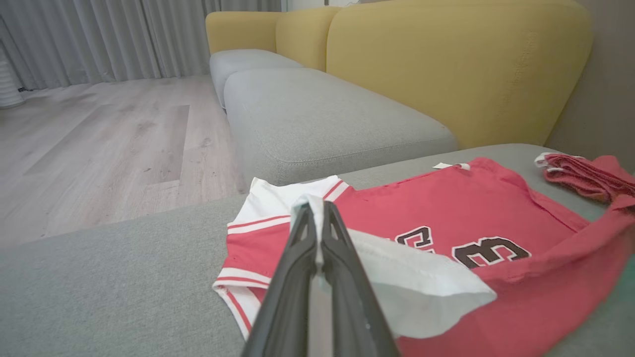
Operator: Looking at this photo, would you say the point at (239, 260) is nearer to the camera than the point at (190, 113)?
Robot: yes
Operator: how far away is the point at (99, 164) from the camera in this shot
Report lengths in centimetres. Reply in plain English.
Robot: The point at (99, 164) sits 114.1 cm from the camera.
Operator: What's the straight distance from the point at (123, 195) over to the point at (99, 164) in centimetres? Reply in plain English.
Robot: A straight line from the point at (123, 195) to the point at (99, 164) would be 38.0 cm long.
